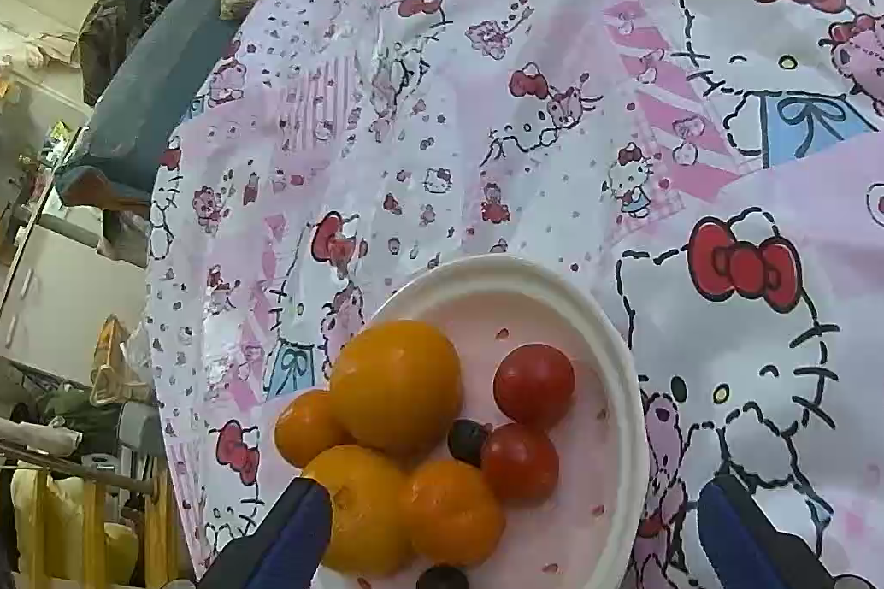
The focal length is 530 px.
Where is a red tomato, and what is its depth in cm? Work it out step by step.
Pixel: (533, 385)
Endpoints: (523, 422), (545, 345)
Size in the image = √((545 − 523)² + (422 − 345)²) = 80 px
Real size ≈ 3.2 cm
Depth = focal length × real size / size in the image = 530 × 3.2 / 80 = 21.2 cm
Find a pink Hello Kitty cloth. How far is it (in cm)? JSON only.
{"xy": [845, 79], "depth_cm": 16.6}
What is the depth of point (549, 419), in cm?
20.9
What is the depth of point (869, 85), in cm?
15.9
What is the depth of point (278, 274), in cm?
36.8
